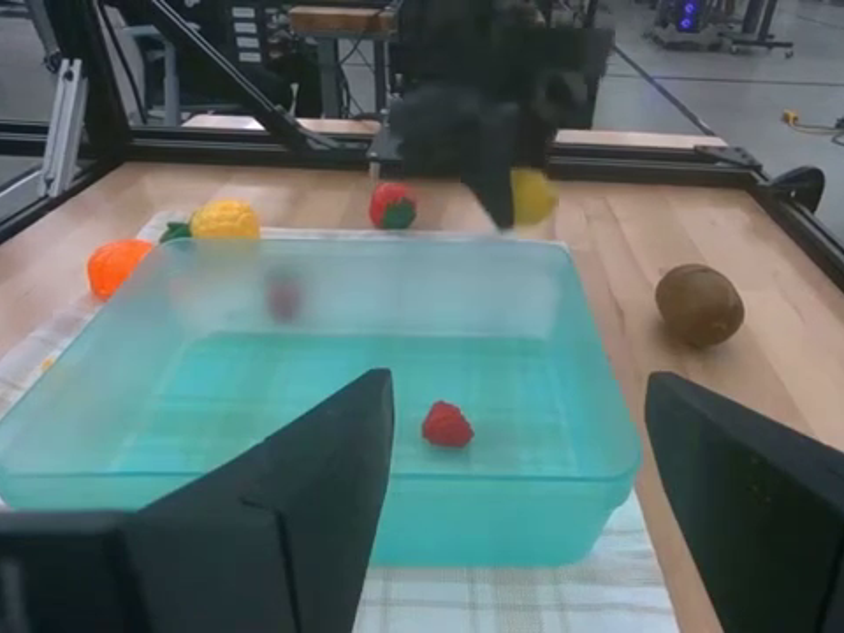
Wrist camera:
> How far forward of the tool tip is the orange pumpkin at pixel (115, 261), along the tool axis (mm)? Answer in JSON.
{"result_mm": 285}
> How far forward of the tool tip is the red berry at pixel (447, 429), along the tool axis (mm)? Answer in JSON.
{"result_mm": 164}
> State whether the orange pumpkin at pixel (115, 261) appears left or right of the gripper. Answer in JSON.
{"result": "left"}
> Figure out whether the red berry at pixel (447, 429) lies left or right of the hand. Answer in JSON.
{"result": "left"}
